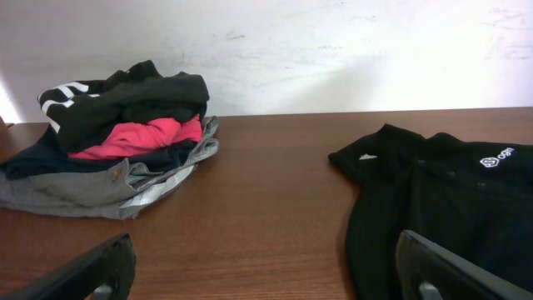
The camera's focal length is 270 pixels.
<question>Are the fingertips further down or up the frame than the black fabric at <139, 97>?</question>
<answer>Down.</answer>
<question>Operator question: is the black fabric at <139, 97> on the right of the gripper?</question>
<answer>No.</answer>
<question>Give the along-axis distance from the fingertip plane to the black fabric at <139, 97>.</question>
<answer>Approximately 294 mm.</answer>
